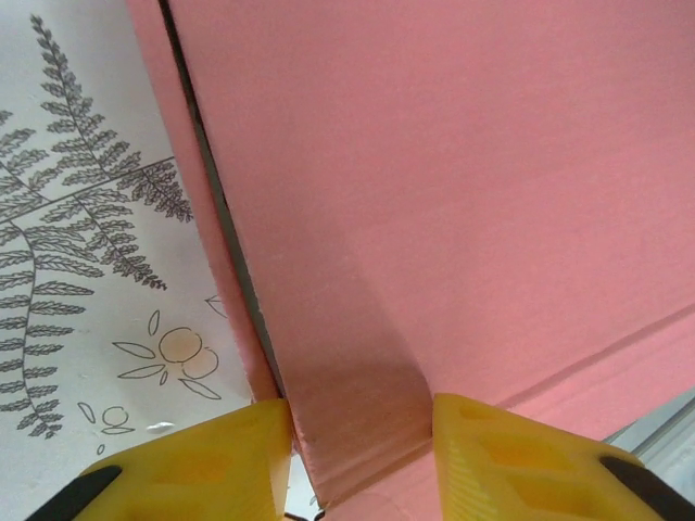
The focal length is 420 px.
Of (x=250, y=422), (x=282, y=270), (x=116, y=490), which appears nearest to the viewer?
(x=116, y=490)

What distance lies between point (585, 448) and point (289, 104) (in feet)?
0.297

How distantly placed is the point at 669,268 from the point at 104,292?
0.629 ft

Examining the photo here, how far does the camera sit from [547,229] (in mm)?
141

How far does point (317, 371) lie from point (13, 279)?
7.2 centimetres

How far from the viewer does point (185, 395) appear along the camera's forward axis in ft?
0.381

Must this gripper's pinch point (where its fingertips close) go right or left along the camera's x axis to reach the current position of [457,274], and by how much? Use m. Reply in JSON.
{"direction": "right", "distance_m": 0.030}

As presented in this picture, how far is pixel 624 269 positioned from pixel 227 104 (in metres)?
0.147

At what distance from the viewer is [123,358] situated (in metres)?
0.107

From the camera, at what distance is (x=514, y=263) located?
13.6 cm

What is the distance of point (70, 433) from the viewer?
10.6 centimetres

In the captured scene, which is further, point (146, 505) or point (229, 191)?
point (229, 191)

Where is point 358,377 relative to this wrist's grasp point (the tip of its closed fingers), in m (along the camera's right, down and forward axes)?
(0.000, -0.003, 0.019)

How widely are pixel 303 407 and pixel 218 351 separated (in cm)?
3.0

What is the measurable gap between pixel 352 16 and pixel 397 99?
2.3 centimetres

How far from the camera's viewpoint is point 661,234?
0.160 meters

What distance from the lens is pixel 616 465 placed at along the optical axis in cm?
6.2

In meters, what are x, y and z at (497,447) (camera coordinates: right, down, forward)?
(0.025, 0.032, 0.071)

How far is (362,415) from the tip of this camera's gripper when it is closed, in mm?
21

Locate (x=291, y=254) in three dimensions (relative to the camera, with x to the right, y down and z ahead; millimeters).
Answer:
(-14, -2, 101)

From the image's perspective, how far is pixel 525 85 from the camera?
131 millimetres

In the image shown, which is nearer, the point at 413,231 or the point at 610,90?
the point at 413,231

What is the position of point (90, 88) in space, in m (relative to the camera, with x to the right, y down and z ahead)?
(-0.056, -0.037, 0.090)

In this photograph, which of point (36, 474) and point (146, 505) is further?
point (36, 474)

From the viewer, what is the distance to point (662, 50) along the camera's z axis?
15.0 centimetres

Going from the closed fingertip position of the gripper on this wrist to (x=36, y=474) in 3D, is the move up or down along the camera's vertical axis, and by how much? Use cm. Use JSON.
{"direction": "down", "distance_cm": 1.9}

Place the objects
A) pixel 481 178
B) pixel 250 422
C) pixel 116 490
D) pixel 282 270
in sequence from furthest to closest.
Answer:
pixel 481 178
pixel 282 270
pixel 250 422
pixel 116 490
